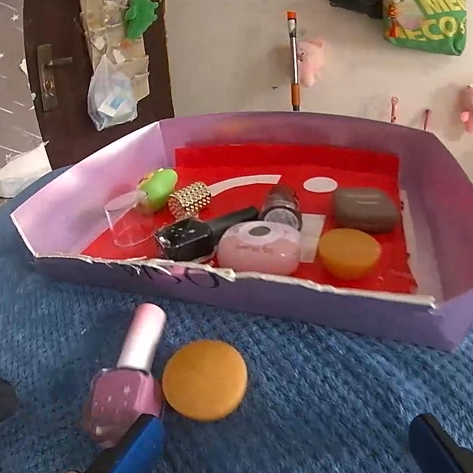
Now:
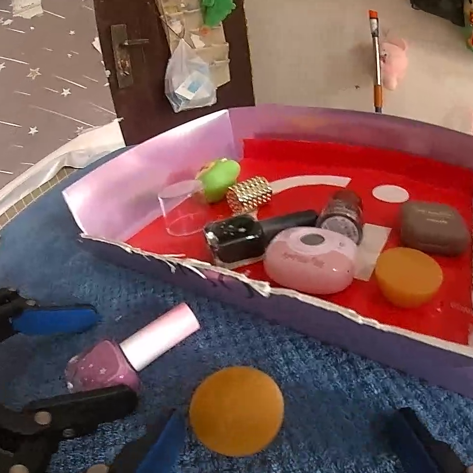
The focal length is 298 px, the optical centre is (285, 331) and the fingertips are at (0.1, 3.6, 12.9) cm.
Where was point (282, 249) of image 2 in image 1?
[233, 243]
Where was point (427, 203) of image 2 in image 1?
[356, 189]
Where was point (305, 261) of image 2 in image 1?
[257, 250]
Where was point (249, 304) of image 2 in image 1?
[211, 295]
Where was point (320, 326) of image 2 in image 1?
[280, 304]
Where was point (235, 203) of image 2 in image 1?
[178, 209]
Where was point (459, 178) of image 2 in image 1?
[383, 163]
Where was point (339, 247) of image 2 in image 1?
[284, 234]
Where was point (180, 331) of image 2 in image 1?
[159, 327]
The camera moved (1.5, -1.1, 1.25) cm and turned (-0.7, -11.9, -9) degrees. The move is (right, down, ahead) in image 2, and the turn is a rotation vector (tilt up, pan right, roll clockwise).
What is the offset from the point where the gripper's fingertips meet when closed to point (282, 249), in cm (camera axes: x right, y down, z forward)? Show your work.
Same point in image 1: (233, 243)
Lens distortion: small
Corrected for the turn = (233, 243) rotated by (0.7, 11.9, 9) degrees = (310, 238)
Shift in x = 310 - 282 = 28 px
Pixels from centre = 310 - 285 = 25 px
Depth = (focal length * move right - pixels from centre * move ahead) / shift = (298 * 1.5 - 25 * 1.25) / 28 = (447 - 31.25) / 28 = 415.75 / 28 = 14.8 cm
Right of the camera = (x - centre x) * depth / focal length = (282 - 285) * 14.8 / 298 = -0.1 cm
Down from the camera = (y - centre y) * depth / focal length = (249 - 331) * 14.8 / 298 = -4.1 cm
Offset = (right, down, depth) - fingertips = (-0.1, -4.1, 14.8) - (0.1, 3.6, 12.9) = (-0.2, -7.7, 1.9) cm
Between the fingers? no
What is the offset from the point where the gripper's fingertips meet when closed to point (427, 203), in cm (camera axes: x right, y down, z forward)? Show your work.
Same point in image 1: (356, 189)
Lens distortion: too large to triangulate
Depth ~ 18.7 cm
Right of the camera ~ 10.5 cm
Down from the camera ~ -9.4 cm
Offset = (right, down, depth) - fingertips = (10.5, -9.4, 18.7) - (0.1, 3.6, 12.9) = (10.4, -13.0, 5.8) cm
Between the fingers? no
